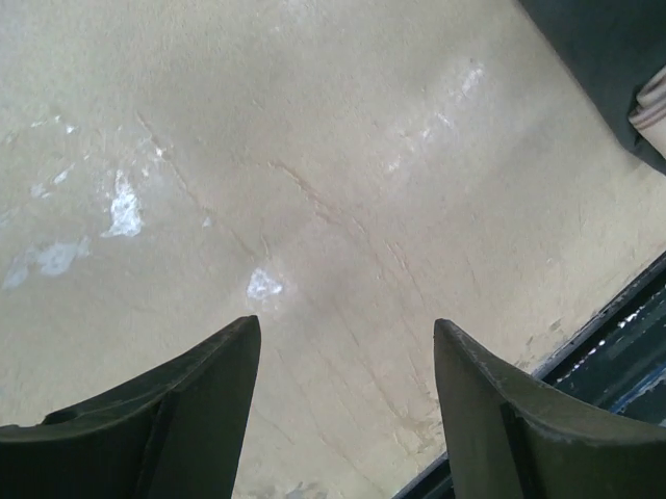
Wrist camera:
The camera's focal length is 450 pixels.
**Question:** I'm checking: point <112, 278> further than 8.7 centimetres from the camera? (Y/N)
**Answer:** Y.

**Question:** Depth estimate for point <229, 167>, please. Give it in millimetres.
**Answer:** 206 millimetres.

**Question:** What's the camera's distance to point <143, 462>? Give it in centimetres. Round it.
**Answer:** 7 centimetres.

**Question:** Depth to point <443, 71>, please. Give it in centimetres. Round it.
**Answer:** 21 centimetres.

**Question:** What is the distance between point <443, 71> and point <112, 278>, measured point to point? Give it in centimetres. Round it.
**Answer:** 18 centimetres.

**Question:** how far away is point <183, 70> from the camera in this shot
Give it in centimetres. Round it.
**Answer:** 19 centimetres.

